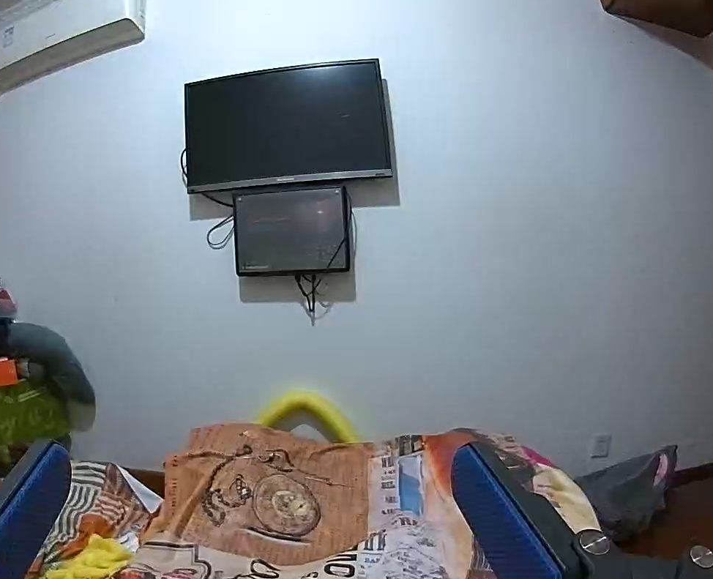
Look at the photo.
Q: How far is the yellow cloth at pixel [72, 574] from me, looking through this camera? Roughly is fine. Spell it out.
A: Forty-eight centimetres
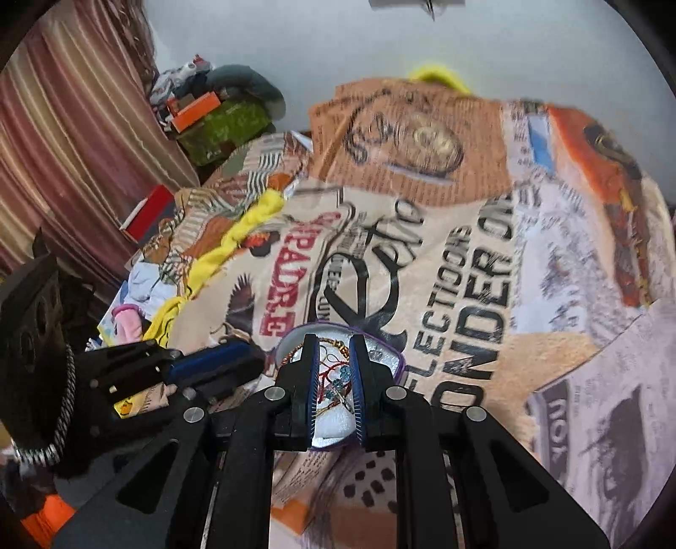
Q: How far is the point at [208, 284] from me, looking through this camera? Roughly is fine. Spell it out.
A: Thirty-one centimetres
